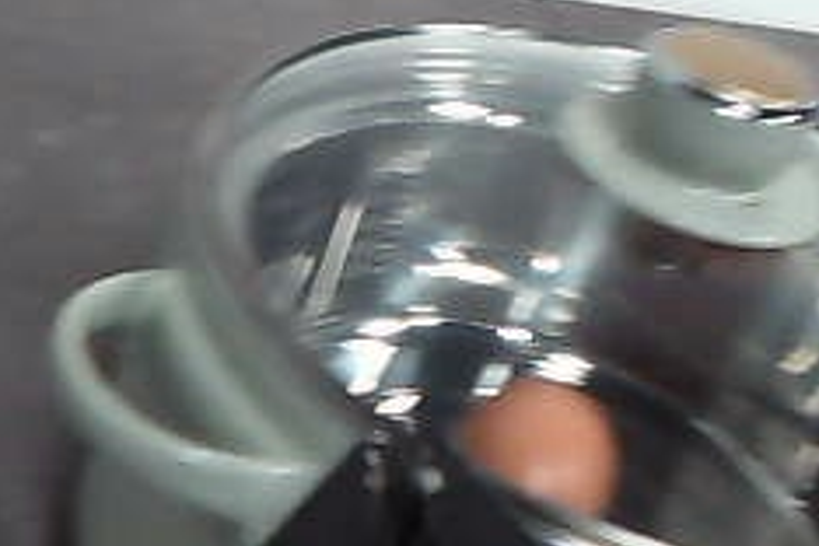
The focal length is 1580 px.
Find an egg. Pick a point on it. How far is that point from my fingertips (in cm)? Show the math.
Where the fingertips would meet: pixel (399, 480), depth ≈ 13.3 cm
Egg: pixel (544, 449), depth ≈ 40.7 cm
Forward = object depth - fingertip depth = 40.7 - 13.3 = 27.4 cm
Right of the fingertips ≈ 3.7 cm
Down from the fingertips ≈ 4.8 cm
Straight-line distance = √(forward² + right² + down²) = √(27.4² + 3.7² + 4.8²) = 28.1 cm
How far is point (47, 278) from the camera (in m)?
0.558
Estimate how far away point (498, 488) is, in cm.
31.2
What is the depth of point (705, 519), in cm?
48.7
